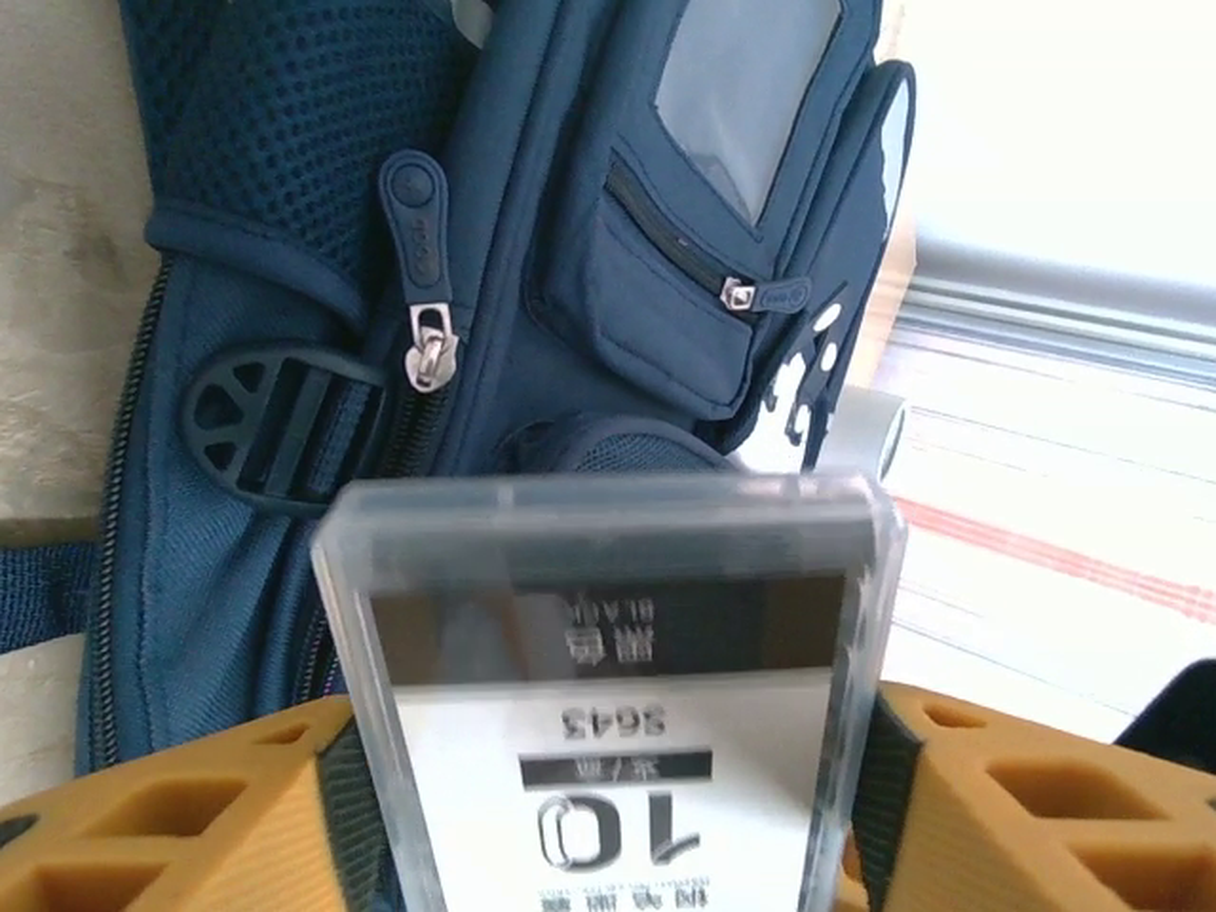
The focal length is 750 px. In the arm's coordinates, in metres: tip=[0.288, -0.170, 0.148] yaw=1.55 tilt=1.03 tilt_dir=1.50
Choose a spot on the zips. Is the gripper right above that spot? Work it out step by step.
Zips: pixel (437, 352)
Spot straight below the gripper: (616, 732)
Gap right in the image ≈ 0.043 m, after correcting for the viewing angle (in raw pixels, the point is left of the landing spot)
Gap up in the image ≈ 0.024 m
Image right, in the arm's axes = (cos(yaw), sin(yaw)) = (cos(1.55), sin(1.55)) = (0.021, 1.000)
Image up, in the arm's axes = (-sin(yaw), cos(yaw)) = (-1.000, 0.021)
Move = gap right × image right + gap up × image up = 0.043 × (0.021, 1.000) + 0.024 × (-1.000, 0.021) = (-0.023, 0.044) m
Goal = tip + move = (0.288, -0.170) + (-0.023, 0.044) = (0.265, -0.126) m
Distance to move = √((-0.023)² + 0.044²) = 0.050 m
Lined up (within 0.02 m)? 0.050 ≥ 0.02, so no
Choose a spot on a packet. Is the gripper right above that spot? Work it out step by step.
Packet: pixel (608, 608)
Spot straight below the gripper: (616, 732)
Gap right in the image ≈ -0.009 m
Gap up in the image ≈ 0.028 m
Image right, in the arm's axes = (cos(yaw), sin(yaw)) = (cos(1.55), sin(1.55)) = (0.021, 1.000)
Image up, in the arm's axes = (-sin(yaw), cos(yaw)) = (-1.000, 0.021)
Move = gap right × image right + gap up × image up = -0.009 × (0.021, 1.000) + 0.028 × (-1.000, 0.021) = (-0.028, -0.008) m
Goal = tip + move = (0.288, -0.170) + (-0.028, -0.008) = (0.260, -0.178) m
Distance to move = √((-0.028)² + (-0.008)²) = 0.029 m
Lined up (within 0.02 m)? 0.029 ≥ 0.02, so no
